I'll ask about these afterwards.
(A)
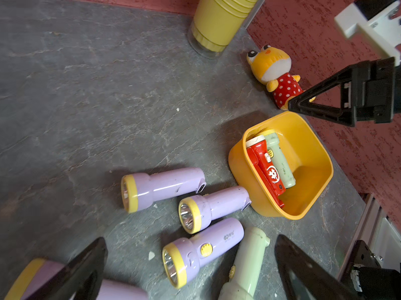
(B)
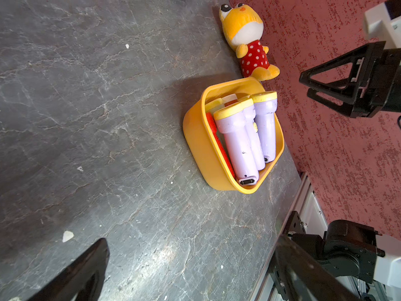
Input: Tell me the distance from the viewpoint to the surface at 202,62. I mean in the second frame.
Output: 371 millimeters.
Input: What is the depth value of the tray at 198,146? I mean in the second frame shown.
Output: 254 millimeters.
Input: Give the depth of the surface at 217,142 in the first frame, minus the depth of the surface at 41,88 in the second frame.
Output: 193 millimeters.
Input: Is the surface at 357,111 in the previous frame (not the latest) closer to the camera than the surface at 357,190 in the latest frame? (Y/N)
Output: Y.
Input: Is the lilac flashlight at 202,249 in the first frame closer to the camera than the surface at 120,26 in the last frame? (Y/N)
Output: Y.
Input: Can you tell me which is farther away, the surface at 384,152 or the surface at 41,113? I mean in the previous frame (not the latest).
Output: The surface at 384,152.
